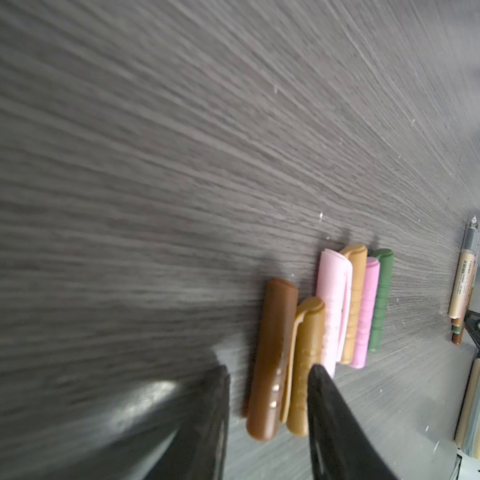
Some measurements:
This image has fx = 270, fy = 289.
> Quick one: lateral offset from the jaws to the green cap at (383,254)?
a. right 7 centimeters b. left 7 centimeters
a
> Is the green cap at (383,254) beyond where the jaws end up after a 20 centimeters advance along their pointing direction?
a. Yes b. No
b
